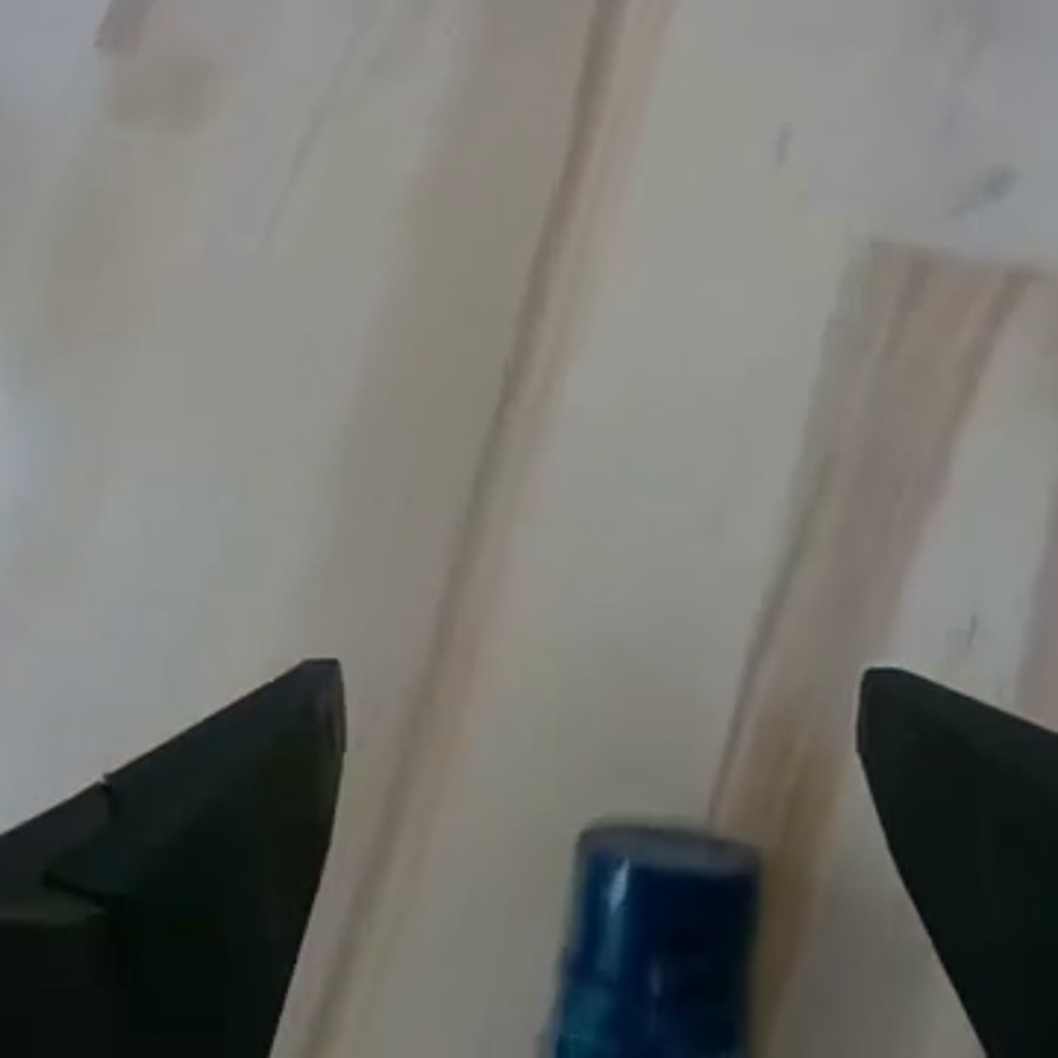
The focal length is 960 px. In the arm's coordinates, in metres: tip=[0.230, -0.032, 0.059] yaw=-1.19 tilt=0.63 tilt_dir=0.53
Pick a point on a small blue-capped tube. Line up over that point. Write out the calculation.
Small blue-capped tube: pixel (642, 938)
Going straight down, the gripper lands at: (614, 736)
Offset right in the picture ~ 0.004 m
Offset up in the picture ~ -0.031 m
Picture right, in the arm's axes = (cos(yaw), sin(yaw)) = (cos(-1.19), sin(-1.19)) = (0.372, -0.928)
Picture up, in the arm's axes = (-sin(yaw), cos(yaw)) = (0.928, 0.372)
Move = offset right * picture right + offset up * picture up = 0.004 * (0.372, -0.928) + (-0.031) * (0.928, 0.372) = (-0.027, -0.015) m
Target = tip + move = (0.230, -0.032) + (-0.027, -0.015) = (0.203, -0.047) m
Length of the move = sqrt((-0.027)**2 + (-0.015)**2) = 0.031 m
Lined up already (within 0.02 m)? 0.031 >= 0.02, so no
